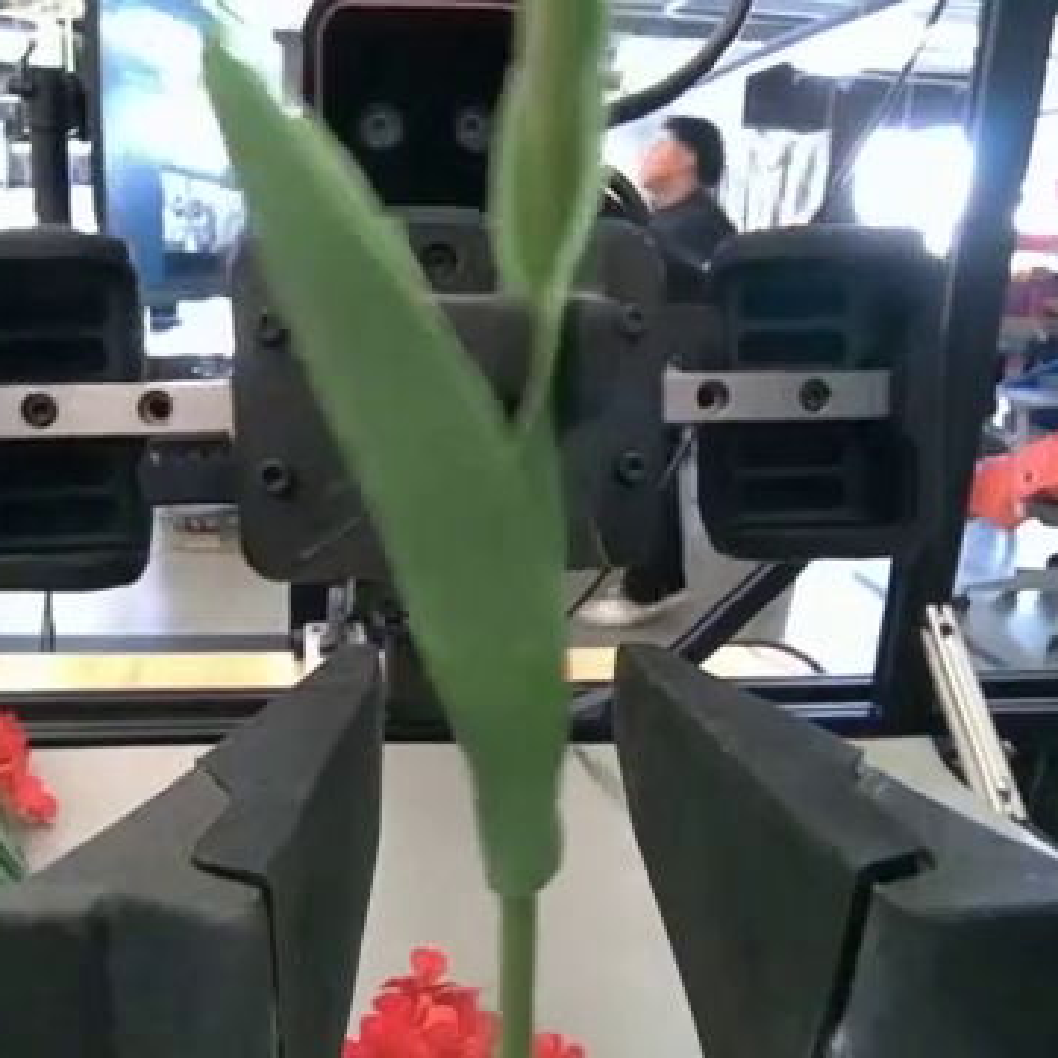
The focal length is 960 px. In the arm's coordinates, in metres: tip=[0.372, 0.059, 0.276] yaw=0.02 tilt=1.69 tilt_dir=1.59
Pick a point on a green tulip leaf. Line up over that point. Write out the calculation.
Green tulip leaf: pixel (454, 559)
Going straight down, the gripper lands at: (504, 704)
Offset right in the picture ≈ -0.006 m
Offset up in the picture ≈ -0.007 m, after correcting for the viewing angle (in raw pixels, the point is above the landing spot)
Picture right, in the arm's axes = (cos(yaw), sin(yaw)) = (cos(0.02), sin(0.02)) = (1.000, 0.020)
Picture up, in the arm's axes = (-sin(yaw), cos(yaw)) = (-0.020, 1.000)
Move = offset right × picture right + offset up × picture up = -0.006 × (1.000, 0.020) + (-0.007) × (-0.020, 1.000) = (-0.006, -0.007) m
Goal = tip + move = (0.372, 0.059) + (-0.006, -0.007) = (0.366, 0.052) m
Distance to move = √((-0.006)² + (-0.007)²) = 0.009 m
Lined up already (within 0.02 m)? 0.009 < 0.02, so yes
